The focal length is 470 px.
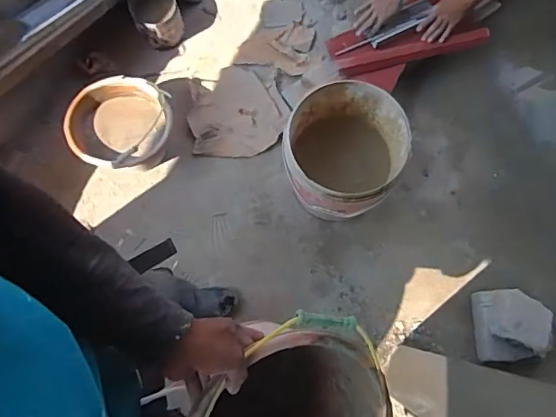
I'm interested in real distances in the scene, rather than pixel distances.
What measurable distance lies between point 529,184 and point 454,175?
23.3 centimetres

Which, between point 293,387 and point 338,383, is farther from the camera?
point 293,387

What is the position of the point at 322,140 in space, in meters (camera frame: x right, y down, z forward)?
(0.137, -0.207, 1.414)

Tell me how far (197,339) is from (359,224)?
1034mm

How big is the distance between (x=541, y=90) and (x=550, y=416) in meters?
1.283

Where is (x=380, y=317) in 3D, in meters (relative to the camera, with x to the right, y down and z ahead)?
(0.310, 0.326, 1.398)

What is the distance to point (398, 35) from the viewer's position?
1457 millimetres

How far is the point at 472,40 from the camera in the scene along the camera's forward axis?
4.724ft

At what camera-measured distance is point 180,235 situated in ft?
4.825

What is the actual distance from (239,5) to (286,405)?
1.340 m

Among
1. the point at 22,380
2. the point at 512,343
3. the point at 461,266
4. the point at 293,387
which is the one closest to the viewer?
the point at 22,380

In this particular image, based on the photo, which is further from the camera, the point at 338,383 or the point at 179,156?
the point at 179,156

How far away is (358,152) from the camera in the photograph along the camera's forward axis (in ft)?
4.508

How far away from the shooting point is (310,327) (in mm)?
563

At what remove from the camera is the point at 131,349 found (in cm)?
46.4

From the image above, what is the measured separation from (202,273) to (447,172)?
0.839m

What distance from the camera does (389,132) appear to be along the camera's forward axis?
1.228 metres

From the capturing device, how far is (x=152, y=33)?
4.915 ft

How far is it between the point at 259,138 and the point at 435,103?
618mm

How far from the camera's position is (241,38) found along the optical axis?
1584 mm

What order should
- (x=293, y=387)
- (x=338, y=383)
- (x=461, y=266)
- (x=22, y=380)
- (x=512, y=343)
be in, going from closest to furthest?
1. (x=22, y=380)
2. (x=338, y=383)
3. (x=293, y=387)
4. (x=512, y=343)
5. (x=461, y=266)

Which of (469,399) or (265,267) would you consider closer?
(469,399)

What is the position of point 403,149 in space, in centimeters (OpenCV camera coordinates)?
(32.4, -15.2, 118.9)
